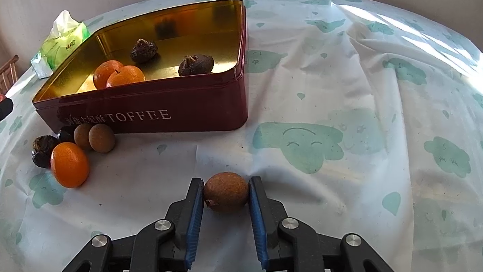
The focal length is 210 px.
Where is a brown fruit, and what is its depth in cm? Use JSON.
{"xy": [226, 192], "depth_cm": 10.8}
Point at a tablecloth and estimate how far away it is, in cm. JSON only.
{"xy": [349, 109], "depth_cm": 15.4}
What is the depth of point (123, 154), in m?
0.160
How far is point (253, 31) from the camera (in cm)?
26.6
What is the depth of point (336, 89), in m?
0.172
